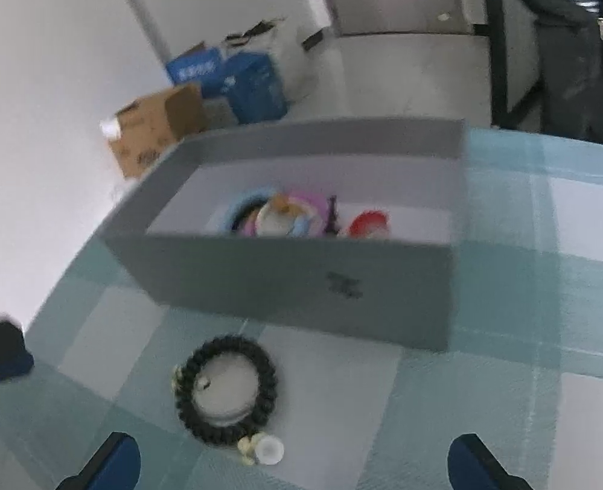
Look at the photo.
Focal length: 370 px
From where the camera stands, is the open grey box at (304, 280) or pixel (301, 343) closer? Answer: The open grey box at (304, 280) sits closer.
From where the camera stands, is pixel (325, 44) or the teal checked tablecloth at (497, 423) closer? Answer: The teal checked tablecloth at (497, 423) sits closer.
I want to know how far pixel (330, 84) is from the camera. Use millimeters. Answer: Roughly 1559 mm.
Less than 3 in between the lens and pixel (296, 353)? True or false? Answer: False
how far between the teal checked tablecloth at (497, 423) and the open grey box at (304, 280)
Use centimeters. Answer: About 9.6 cm, straight-line.
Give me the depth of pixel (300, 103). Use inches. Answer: Approximately 57.6 in.
